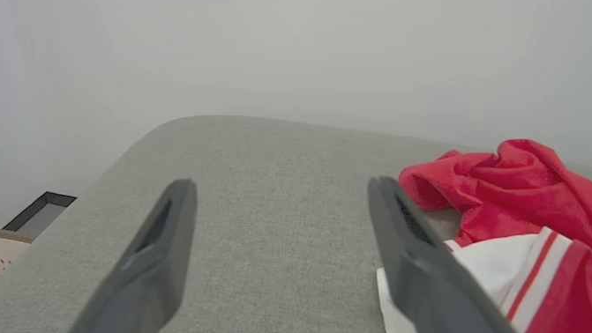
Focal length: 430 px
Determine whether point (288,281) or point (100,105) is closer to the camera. Point (288,281).
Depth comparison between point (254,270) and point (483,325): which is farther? Point (254,270).
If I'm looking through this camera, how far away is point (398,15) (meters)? 0.581 m.
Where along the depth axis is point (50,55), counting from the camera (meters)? 0.696 m.
